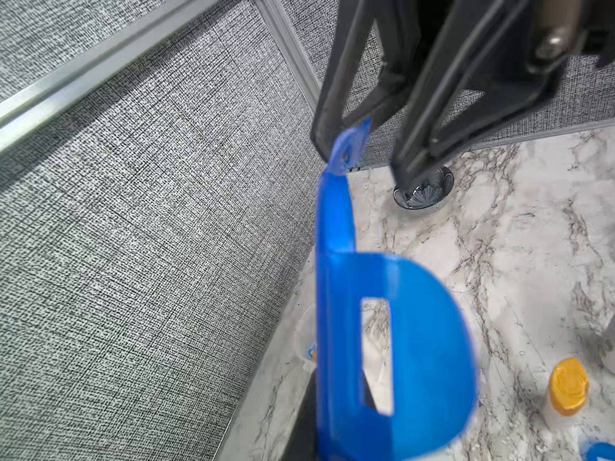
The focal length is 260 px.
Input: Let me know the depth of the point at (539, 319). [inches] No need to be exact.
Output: 12 inches
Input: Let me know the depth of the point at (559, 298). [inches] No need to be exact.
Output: 12 inches
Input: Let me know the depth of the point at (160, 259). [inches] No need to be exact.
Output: 17 inches
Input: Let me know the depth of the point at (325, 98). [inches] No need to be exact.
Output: 4 inches
